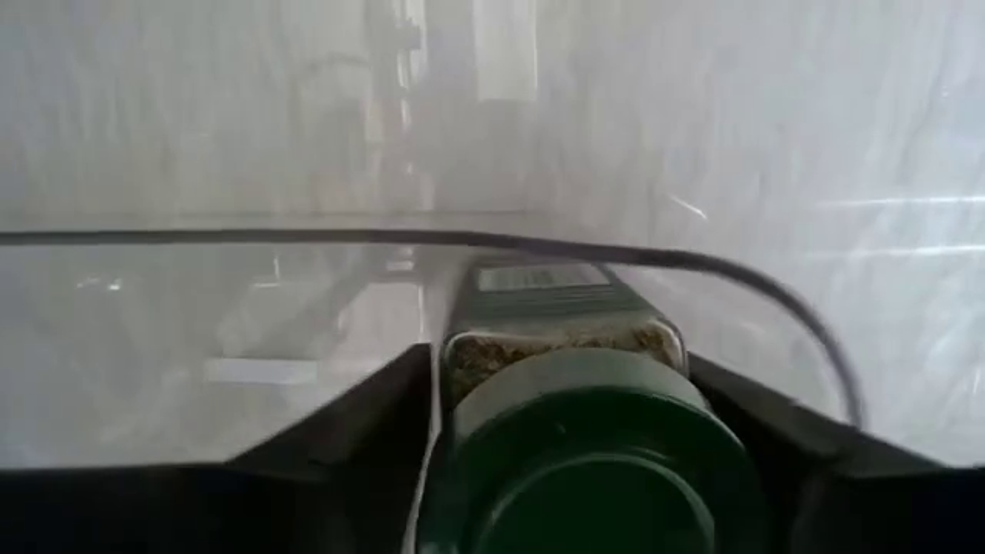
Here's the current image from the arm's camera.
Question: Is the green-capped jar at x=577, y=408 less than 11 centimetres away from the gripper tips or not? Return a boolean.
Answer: True

